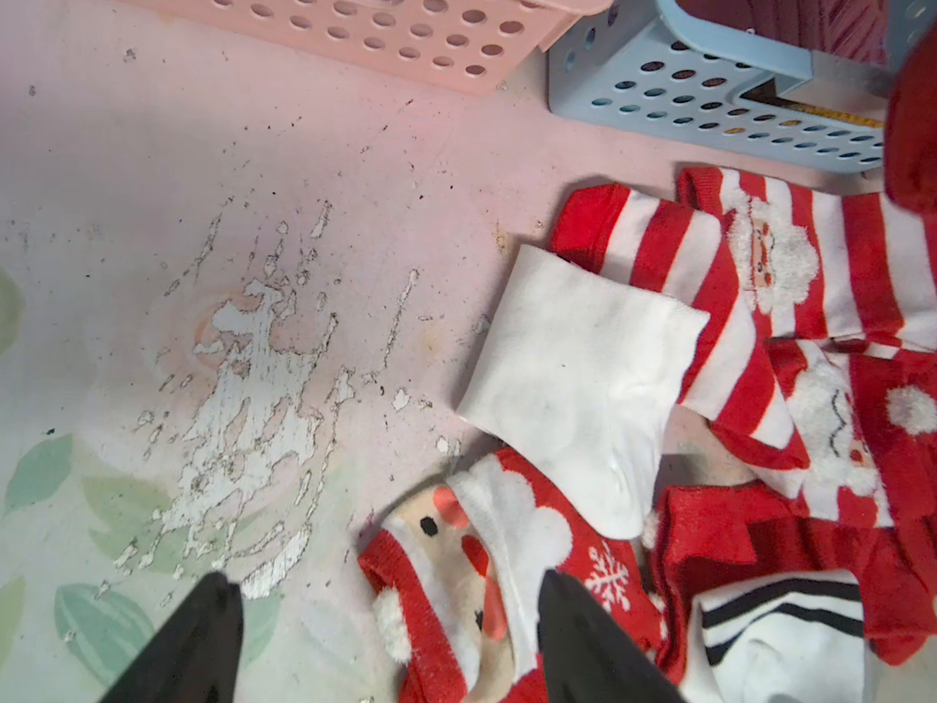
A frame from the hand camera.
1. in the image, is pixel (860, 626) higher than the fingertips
No.
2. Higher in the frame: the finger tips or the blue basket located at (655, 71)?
The blue basket located at (655, 71).
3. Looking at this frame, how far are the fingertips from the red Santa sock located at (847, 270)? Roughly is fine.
Approximately 30 centimeters.
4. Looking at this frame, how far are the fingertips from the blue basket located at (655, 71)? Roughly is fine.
Approximately 20 centimeters.
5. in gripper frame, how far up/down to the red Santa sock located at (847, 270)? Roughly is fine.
3 centimeters down.
